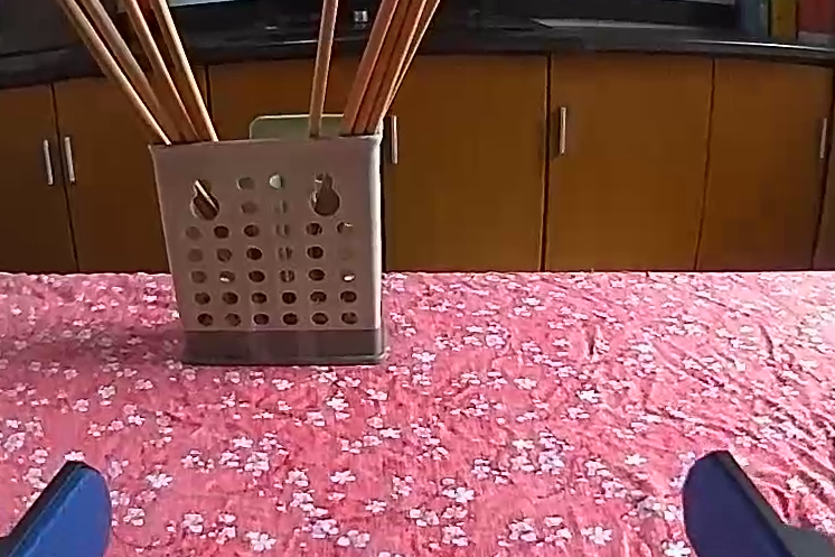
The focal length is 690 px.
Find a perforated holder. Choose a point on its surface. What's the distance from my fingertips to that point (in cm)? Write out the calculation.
Where the fingertips would meet: pixel (403, 455), depth: about 12.9 cm
Perforated holder: pixel (272, 228), depth: about 39.0 cm
Forward = object depth - fingertip depth = 39.0 - 12.9 = 26.1 cm
Right of the fingertips: about -7.3 cm
Down from the fingertips: about -5.8 cm
Total distance = sqrt(forward^2 + right^2 + down^2) = sqrt(26.1^2 + (-7.3)^2 + (-5.8)^2) = 27.7 cm
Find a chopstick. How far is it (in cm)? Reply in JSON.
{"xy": [166, 20], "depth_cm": 31.9}
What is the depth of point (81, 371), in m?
0.41
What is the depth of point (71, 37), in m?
1.83
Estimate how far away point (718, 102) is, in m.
1.50
